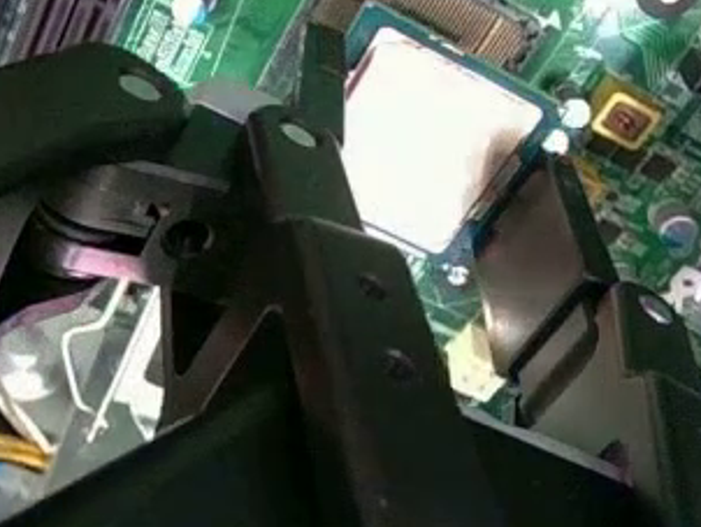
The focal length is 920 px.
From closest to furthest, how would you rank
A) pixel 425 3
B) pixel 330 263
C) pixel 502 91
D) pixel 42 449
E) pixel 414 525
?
pixel 414 525, pixel 330 263, pixel 502 91, pixel 425 3, pixel 42 449

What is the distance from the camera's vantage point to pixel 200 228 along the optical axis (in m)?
0.112

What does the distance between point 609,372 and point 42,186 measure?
0.069 metres

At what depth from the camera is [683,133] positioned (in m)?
0.186

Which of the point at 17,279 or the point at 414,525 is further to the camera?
the point at 17,279

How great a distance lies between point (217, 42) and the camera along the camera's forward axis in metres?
0.177

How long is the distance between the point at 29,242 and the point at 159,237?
0.048 ft

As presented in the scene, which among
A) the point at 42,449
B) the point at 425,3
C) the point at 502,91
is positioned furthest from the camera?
the point at 42,449

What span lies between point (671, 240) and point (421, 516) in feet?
0.465

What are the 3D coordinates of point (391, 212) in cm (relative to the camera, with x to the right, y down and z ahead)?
(0.7, -0.9, 15.8)

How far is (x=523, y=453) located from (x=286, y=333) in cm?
2.6

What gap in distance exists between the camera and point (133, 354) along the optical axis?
7.94 inches

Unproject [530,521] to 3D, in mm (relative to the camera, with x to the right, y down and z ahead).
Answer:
(16, 23, 83)

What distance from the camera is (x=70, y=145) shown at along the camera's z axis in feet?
0.305

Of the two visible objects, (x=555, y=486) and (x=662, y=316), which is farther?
(x=662, y=316)

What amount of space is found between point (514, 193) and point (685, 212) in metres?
0.059

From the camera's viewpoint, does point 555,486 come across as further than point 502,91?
No

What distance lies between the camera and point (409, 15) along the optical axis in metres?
0.170

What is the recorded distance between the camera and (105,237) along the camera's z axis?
0.107 meters

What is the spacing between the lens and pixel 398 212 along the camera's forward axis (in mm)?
158

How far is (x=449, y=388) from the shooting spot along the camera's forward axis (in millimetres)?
81

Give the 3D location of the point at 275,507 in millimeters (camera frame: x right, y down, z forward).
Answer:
(-6, 18, 71)

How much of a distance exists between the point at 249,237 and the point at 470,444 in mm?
37
